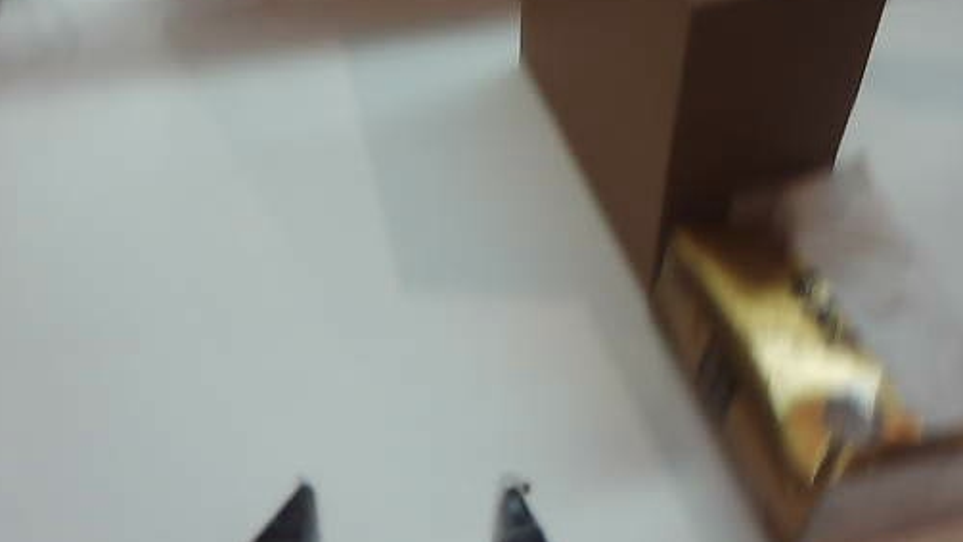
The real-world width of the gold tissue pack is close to 11.8 cm.
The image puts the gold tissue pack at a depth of 33.3 cm.
